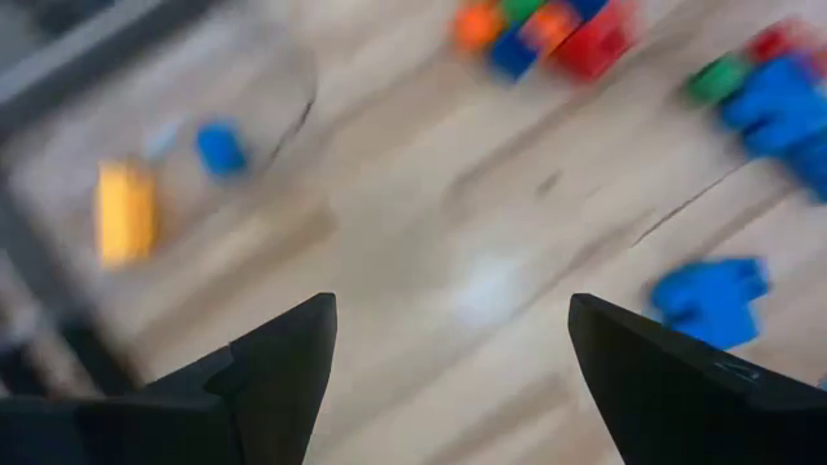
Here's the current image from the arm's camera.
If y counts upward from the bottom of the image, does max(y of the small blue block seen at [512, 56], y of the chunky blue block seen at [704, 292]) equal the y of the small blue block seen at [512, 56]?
yes
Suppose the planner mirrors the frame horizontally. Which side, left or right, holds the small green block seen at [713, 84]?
left
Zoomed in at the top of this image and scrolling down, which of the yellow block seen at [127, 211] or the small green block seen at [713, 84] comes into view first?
the small green block
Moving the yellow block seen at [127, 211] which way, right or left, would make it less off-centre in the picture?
right
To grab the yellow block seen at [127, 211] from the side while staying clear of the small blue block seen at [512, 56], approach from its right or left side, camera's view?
left
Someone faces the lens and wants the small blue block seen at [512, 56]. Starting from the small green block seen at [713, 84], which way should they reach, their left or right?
right
